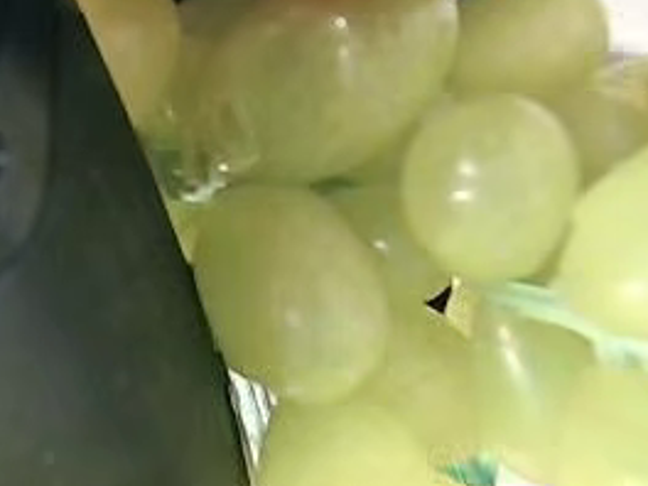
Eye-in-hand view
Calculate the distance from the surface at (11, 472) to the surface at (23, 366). 12 millimeters
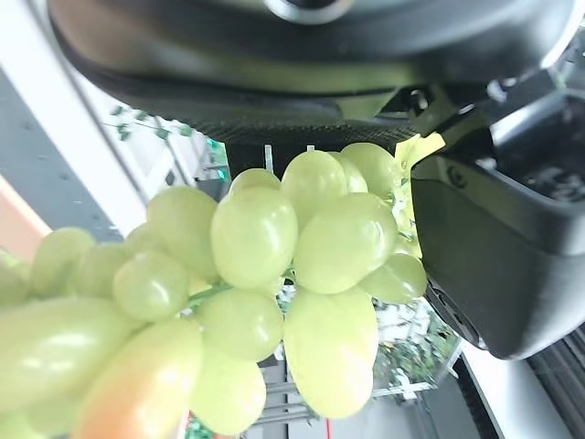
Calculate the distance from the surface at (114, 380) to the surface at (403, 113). 93 millimeters
